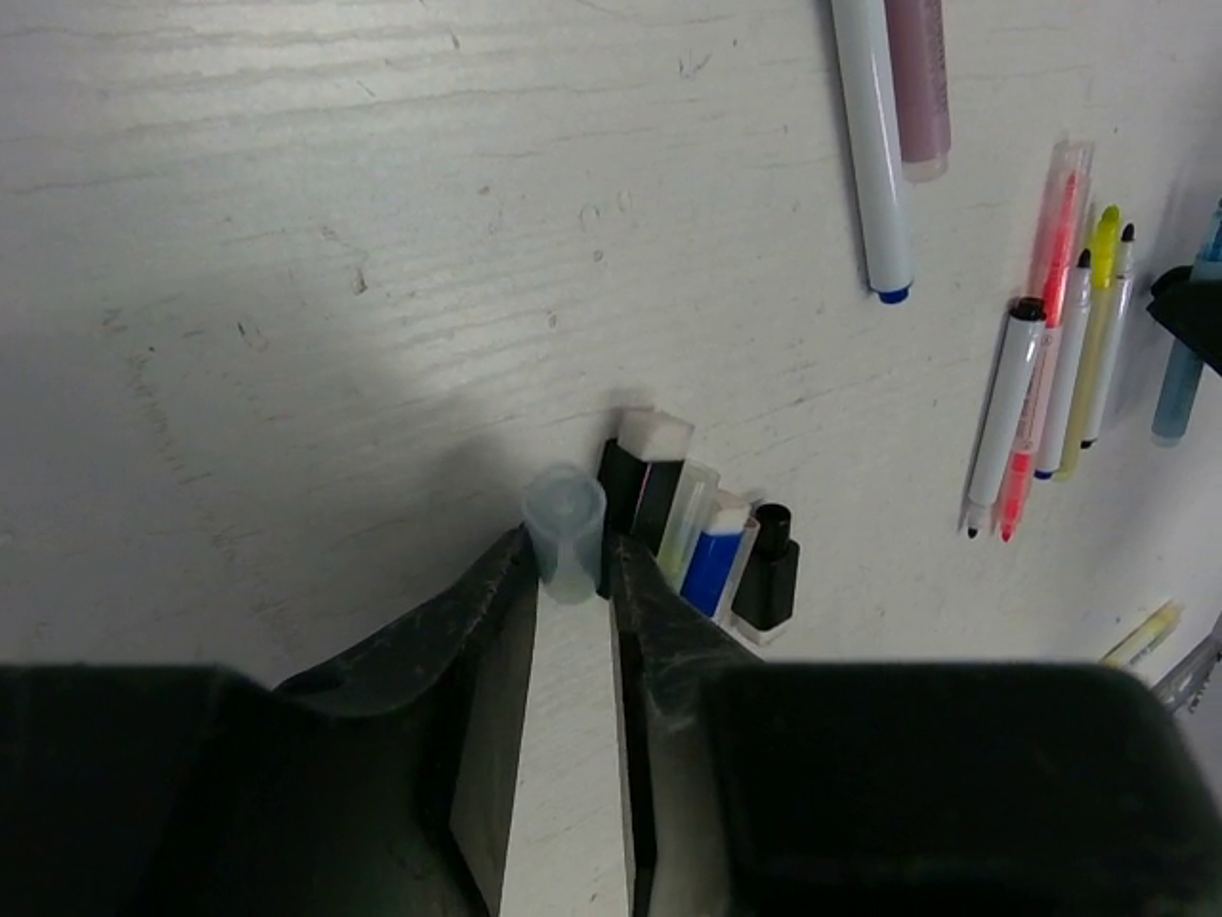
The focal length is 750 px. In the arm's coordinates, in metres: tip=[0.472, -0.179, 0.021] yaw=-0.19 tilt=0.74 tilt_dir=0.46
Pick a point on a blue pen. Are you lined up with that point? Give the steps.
Blue pen: pixel (1180, 381)
Going straight down, the gripper lands at: (569, 550)
Error right in the image ≈ 0.293 m
Error up in the image ≈ -0.024 m, ignoring height (the point only appears above the landing spot because of the viewpoint)
Image right, in the arm's axes = (cos(yaw), sin(yaw)) = (cos(-0.19), sin(-0.19)) = (0.982, -0.189)
Image up, in the arm's axes = (-sin(yaw), cos(yaw)) = (0.189, 0.982)
Move = error right * image right + error up * image up = 0.293 * (0.982, -0.189) + (-0.024) * (0.189, 0.982) = (0.283, -0.079) m
New position = tip + move = (0.472, -0.179) + (0.283, -0.079) = (0.755, -0.258) m
Distance to move = sqrt(0.283^2 + (-0.079)^2) = 0.294 m
Lined up (within 0.02 m)? 0.294 >= 0.02, so no
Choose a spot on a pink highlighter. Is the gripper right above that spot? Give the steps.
Pink highlighter: pixel (930, 113)
Going straight down, the gripper lands at: (569, 550)
Error right in the image ≈ 0.090 m
Error up in the image ≈ 0.078 m
Image right, in the arm's axes = (cos(yaw), sin(yaw)) = (cos(-0.19), sin(-0.19)) = (0.982, -0.189)
Image up, in the arm's axes = (-sin(yaw), cos(yaw)) = (0.189, 0.982)
Move = error right * image right + error up * image up = 0.090 * (0.982, -0.189) + 0.078 * (0.189, 0.982) = (0.103, 0.060) m
New position = tip + move = (0.472, -0.179) + (0.103, 0.060) = (0.575, -0.119) m
Distance to move = sqrt(0.103^2 + 0.060^2) = 0.119 m
Lined up (within 0.02 m)? 0.119 >= 0.02, so no
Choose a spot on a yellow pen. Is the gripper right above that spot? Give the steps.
Yellow pen: pixel (1104, 239)
Going straight down, the gripper lands at: (569, 550)
Error right in the image ≈ 0.203 m
Error up in the image ≈ 0.040 m
Image right, in the arm's axes = (cos(yaw), sin(yaw)) = (cos(-0.19), sin(-0.19)) = (0.982, -0.189)
Image up, in the arm's axes = (-sin(yaw), cos(yaw)) = (0.189, 0.982)
Move = error right * image right + error up * image up = 0.203 * (0.982, -0.189) + 0.040 * (0.189, 0.982) = (0.207, 0.001) m
New position = tip + move = (0.472, -0.179) + (0.207, 0.001) = (0.679, -0.178) m
Distance to move = sqrt(0.207^2 + 0.001^2) = 0.207 m
Lined up (within 0.02 m)? 0.207 >= 0.02, so no
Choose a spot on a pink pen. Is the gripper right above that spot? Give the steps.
Pink pen: pixel (1072, 161)
Going straight down, the gripper lands at: (569, 550)
Error right in the image ≈ 0.177 m
Error up in the image ≈ 0.065 m
Image right, in the arm's axes = (cos(yaw), sin(yaw)) = (cos(-0.19), sin(-0.19)) = (0.982, -0.189)
Image up, in the arm's axes = (-sin(yaw), cos(yaw)) = (0.189, 0.982)
Move = error right * image right + error up * image up = 0.177 * (0.982, -0.189) + 0.065 * (0.189, 0.982) = (0.186, 0.030) m
New position = tip + move = (0.472, -0.179) + (0.186, 0.030) = (0.658, -0.149) m
Distance to move = sqrt(0.186^2 + 0.030^2) = 0.188 m
Lined up (within 0.02 m)? 0.188 >= 0.02, so no
